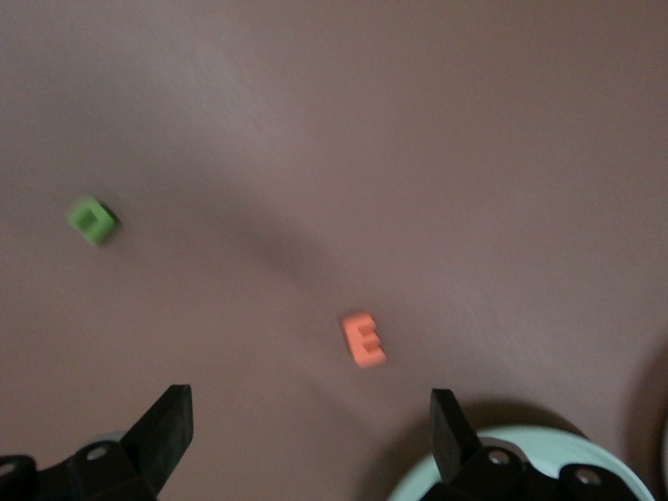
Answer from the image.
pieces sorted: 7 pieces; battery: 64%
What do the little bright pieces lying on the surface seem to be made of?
They look like they are made of plastic or foam.

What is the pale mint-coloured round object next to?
It is next to the black gripper finger on the right, partly hidden behind it.

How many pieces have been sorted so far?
So far, 7 pieces have been sorted.

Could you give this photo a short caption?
Small colourful pieces below a gripper

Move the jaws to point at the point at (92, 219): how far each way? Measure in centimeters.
left: 15.6 centimetres, up: 7.6 centimetres

